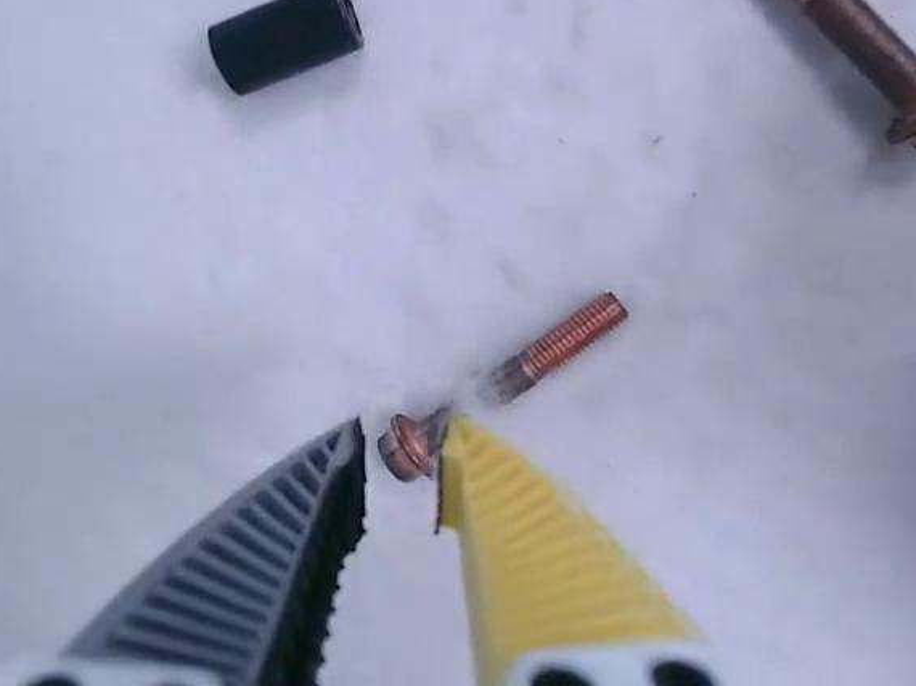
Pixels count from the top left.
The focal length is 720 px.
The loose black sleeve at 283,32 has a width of 17mm.
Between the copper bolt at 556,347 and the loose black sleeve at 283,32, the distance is 97mm.
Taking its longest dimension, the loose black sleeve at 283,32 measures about 33mm.
